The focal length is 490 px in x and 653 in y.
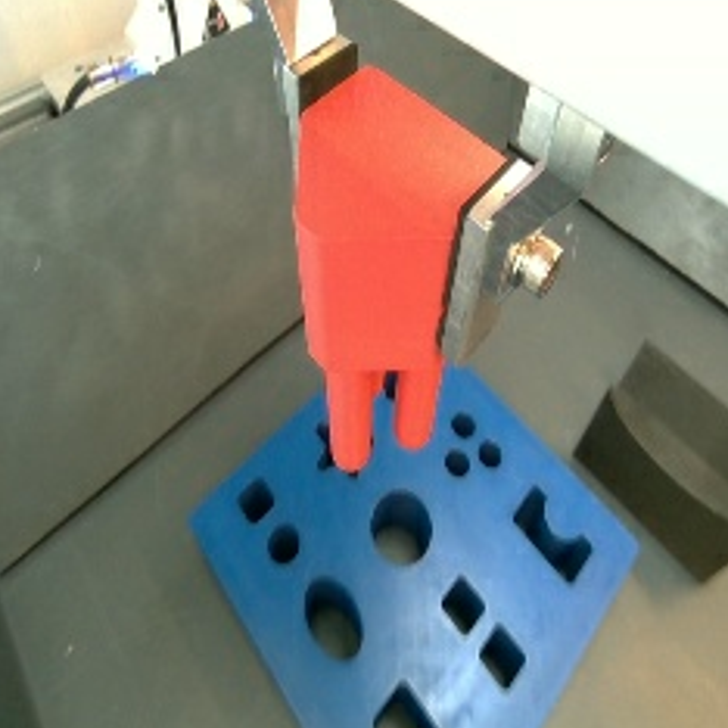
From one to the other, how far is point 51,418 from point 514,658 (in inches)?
14.18

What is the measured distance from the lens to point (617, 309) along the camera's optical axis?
51.3 centimetres

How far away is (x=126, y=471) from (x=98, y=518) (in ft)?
0.114

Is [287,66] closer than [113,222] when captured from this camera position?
Yes

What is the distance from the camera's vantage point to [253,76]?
0.449 meters

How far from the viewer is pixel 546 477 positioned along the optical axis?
36.3 cm

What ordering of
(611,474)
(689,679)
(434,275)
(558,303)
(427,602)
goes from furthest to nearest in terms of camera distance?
1. (558,303)
2. (611,474)
3. (689,679)
4. (427,602)
5. (434,275)

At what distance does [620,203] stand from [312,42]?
52.9 centimetres

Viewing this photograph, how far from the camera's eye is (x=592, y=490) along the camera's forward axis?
1.362 feet

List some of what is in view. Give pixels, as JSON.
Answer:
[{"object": "dark grey curved block", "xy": [682, 465]}, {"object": "blue block", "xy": [412, 558]}]

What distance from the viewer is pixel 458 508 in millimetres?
350

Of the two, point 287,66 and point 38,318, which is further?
point 38,318

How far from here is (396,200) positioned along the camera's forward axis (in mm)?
121

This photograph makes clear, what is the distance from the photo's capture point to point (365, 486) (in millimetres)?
357

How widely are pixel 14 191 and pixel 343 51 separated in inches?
12.76

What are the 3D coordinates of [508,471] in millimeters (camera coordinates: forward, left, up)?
(365, -108, -60)

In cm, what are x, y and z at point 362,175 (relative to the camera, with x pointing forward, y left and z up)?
(12.6, 0.0, 3.7)

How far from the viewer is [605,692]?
34.2cm
